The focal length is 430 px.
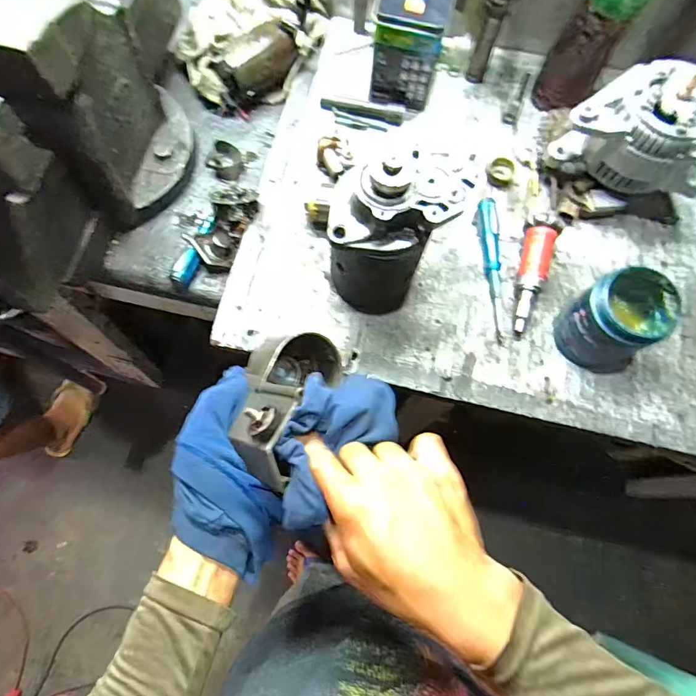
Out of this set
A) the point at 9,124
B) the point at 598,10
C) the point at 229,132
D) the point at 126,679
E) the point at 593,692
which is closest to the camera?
the point at 593,692

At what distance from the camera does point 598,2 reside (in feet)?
1.873

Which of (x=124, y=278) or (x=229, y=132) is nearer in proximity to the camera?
(x=124, y=278)

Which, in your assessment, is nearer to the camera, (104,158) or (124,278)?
(104,158)

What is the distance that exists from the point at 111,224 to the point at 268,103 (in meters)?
0.321

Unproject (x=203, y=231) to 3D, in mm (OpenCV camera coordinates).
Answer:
(-208, -164, 620)

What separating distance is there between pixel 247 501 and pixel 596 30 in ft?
2.311

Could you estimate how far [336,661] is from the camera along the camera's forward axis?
1.057 ft

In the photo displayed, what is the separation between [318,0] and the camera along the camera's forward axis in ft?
2.400

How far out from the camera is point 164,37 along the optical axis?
2.140ft

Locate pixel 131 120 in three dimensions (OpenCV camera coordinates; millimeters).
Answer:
(-285, -293, 573)

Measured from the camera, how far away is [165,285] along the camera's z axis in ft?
1.957

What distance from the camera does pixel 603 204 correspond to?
2.043ft

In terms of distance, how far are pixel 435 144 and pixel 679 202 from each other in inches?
13.89

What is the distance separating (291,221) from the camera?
24.19 inches

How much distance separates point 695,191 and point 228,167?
633mm

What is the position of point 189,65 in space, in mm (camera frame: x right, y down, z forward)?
(-247, -431, 688)

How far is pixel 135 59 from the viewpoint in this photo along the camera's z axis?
1.830 ft

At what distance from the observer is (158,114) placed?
25.11 inches

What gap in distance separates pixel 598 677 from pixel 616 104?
1.962 ft

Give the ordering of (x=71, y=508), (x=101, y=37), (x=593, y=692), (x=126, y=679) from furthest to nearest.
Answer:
1. (x=71, y=508)
2. (x=101, y=37)
3. (x=126, y=679)
4. (x=593, y=692)

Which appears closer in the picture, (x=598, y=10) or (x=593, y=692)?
(x=593, y=692)

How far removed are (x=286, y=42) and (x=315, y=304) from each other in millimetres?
415
